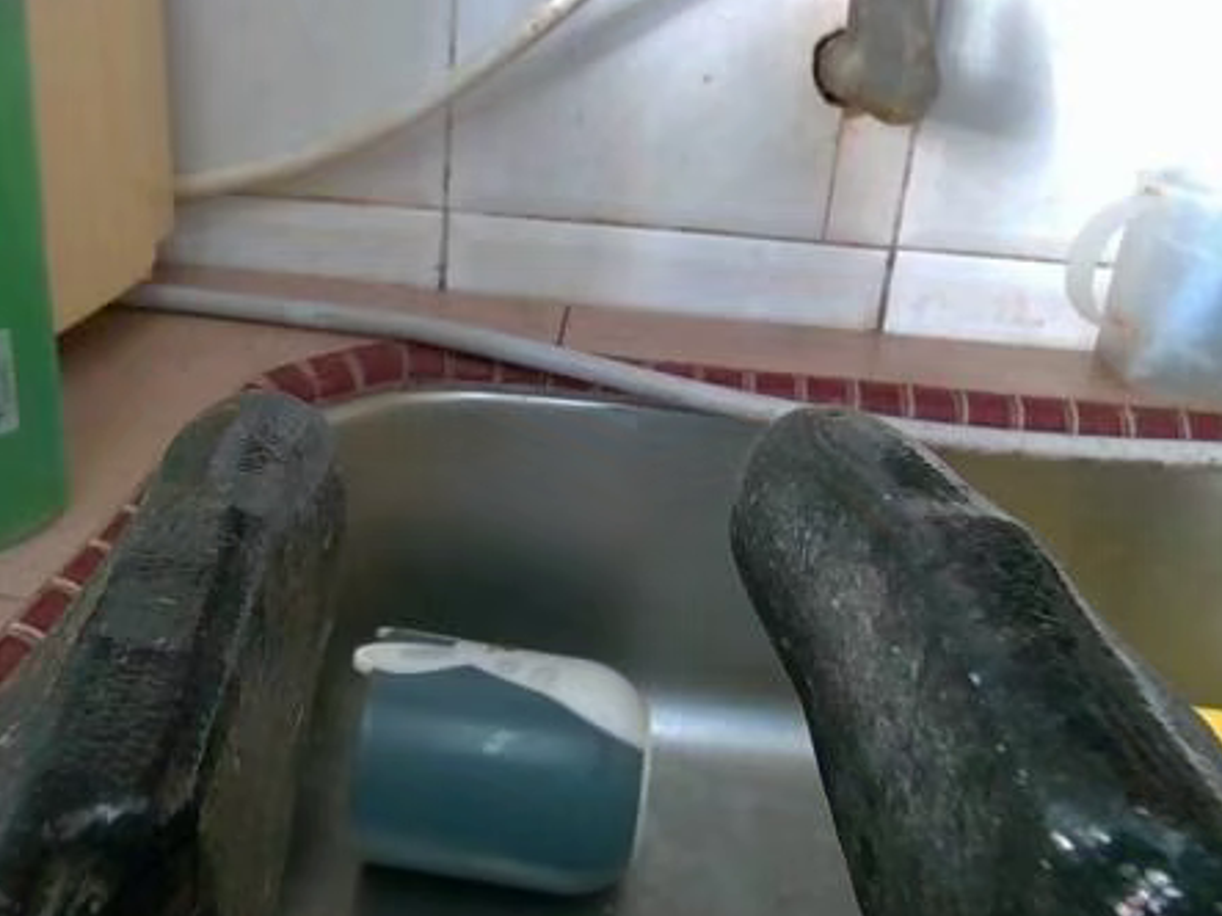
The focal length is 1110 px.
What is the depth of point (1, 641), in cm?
24.5
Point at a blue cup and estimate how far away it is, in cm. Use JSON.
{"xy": [495, 765], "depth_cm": 35.4}
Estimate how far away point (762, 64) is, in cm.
44.7
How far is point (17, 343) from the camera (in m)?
0.269
